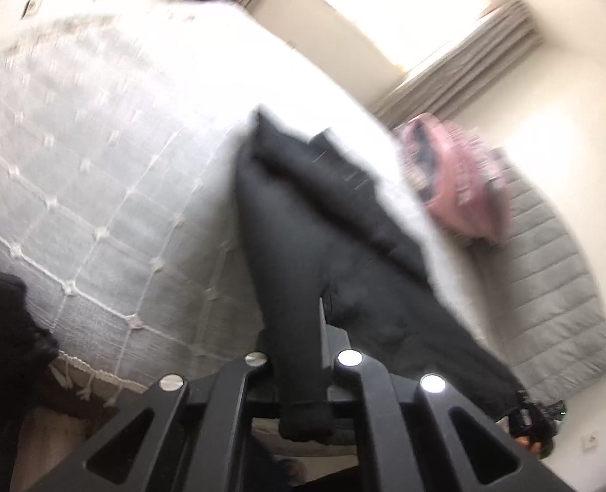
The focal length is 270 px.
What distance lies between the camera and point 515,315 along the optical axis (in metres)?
1.10

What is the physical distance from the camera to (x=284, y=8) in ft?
5.80

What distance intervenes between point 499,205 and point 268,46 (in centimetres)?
139.6

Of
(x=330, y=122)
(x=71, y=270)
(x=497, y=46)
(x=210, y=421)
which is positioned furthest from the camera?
(x=497, y=46)

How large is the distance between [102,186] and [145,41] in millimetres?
464

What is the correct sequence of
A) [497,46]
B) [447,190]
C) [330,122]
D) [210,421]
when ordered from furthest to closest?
[497,46]
[447,190]
[330,122]
[210,421]

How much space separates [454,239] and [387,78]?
6.212ft

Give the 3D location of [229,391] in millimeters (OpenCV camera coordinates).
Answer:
(-20, 40, 64)

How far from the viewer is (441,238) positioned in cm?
118.1

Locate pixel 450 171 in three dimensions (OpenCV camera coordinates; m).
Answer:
(0.739, -0.370, 1.184)

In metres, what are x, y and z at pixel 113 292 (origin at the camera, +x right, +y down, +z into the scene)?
(-0.163, 0.041, 0.190)

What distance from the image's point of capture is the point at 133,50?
1.188 ft

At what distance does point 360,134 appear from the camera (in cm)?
117.6

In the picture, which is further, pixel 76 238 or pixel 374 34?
pixel 374 34

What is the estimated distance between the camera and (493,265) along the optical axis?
133.4cm

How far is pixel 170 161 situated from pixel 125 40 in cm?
38.3

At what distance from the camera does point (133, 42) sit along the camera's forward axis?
375 mm

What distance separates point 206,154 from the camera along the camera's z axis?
377 mm

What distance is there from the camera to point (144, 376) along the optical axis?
17.5cm

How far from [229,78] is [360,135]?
72.3 cm

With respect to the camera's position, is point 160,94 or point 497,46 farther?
point 497,46

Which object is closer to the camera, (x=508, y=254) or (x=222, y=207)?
(x=222, y=207)

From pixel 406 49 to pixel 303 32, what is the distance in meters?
1.08
